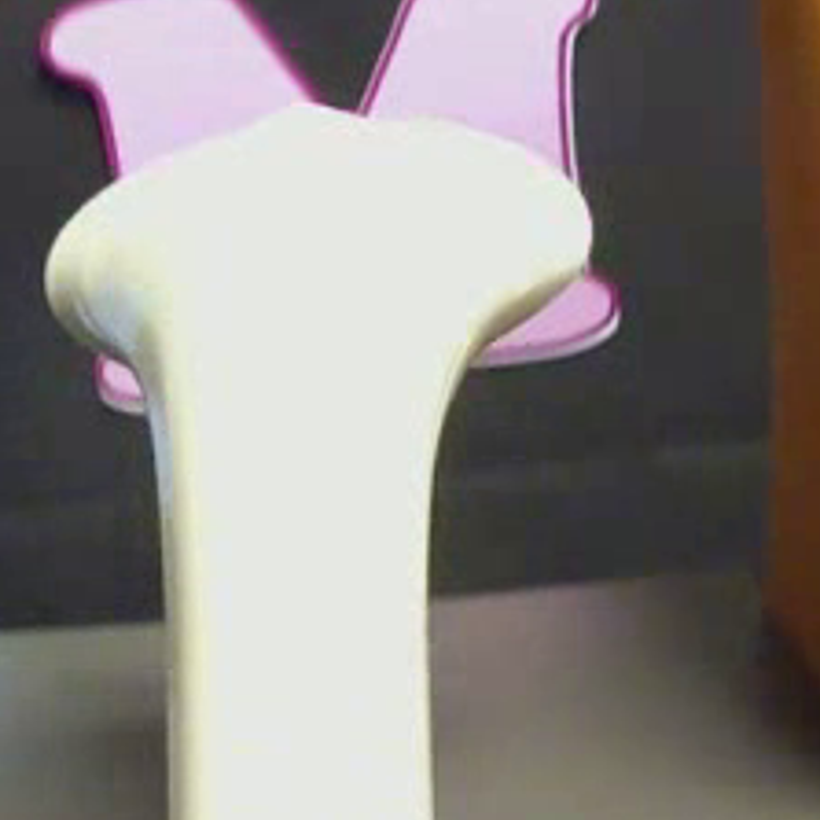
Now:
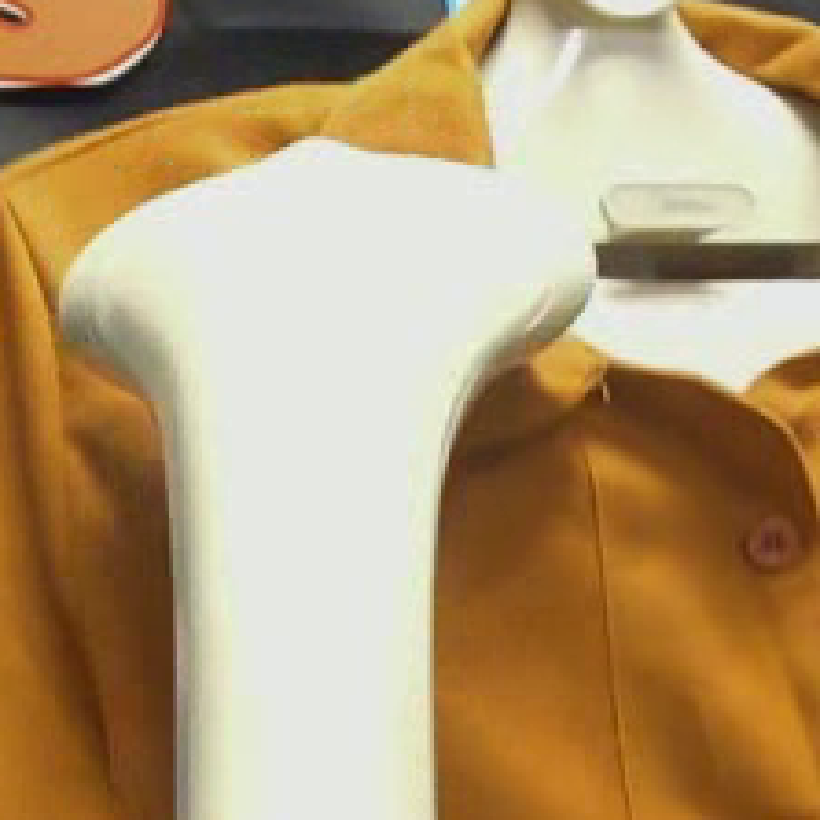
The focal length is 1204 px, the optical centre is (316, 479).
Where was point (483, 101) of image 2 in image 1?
out of view
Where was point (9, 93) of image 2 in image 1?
out of view
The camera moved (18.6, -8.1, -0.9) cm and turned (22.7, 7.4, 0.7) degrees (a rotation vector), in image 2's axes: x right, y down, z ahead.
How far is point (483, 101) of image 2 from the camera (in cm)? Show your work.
In image 1: out of view, so can't triangulate
Estimated depth ≈ 34.3 cm
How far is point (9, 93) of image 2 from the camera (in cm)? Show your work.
In image 1: out of view, so can't triangulate
Estimated depth ≈ 85.2 cm
